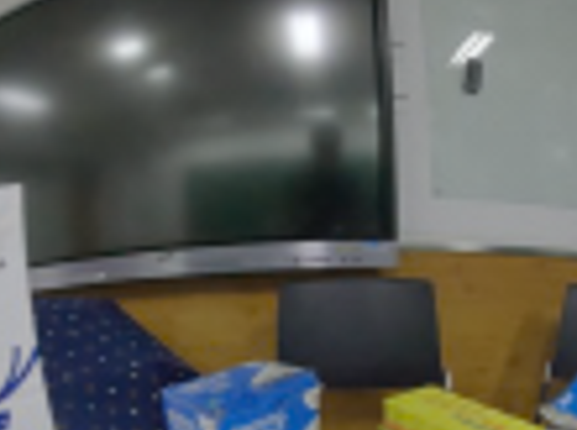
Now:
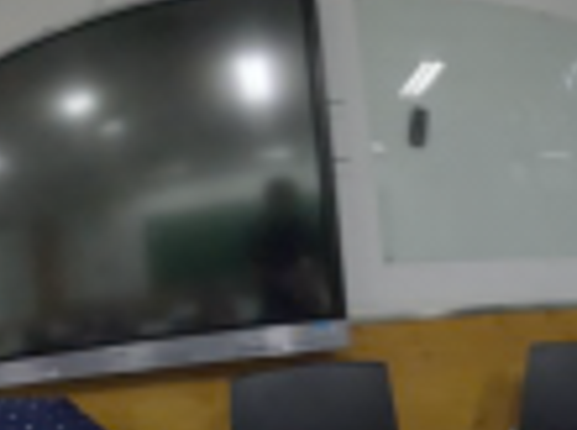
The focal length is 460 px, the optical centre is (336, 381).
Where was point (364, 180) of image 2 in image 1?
[419, 118]
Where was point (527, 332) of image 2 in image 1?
[564, 279]
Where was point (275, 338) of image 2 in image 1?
[325, 251]
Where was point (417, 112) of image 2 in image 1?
[471, 64]
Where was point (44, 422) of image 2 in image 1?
[89, 314]
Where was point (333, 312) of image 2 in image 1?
[383, 233]
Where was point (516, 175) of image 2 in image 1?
[562, 130]
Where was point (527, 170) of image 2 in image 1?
[572, 127]
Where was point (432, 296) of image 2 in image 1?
[477, 232]
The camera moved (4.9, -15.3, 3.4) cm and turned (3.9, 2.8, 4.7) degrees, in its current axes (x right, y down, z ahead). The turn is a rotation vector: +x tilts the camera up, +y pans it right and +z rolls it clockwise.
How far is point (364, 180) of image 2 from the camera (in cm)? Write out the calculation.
In image 1: (419, 118)
Lens distortion: too large to triangulate
Depth ≈ 127.4 cm
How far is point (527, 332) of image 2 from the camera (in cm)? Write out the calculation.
In image 1: (564, 279)
Lens distortion: too large to triangulate
Depth ≈ 145.2 cm
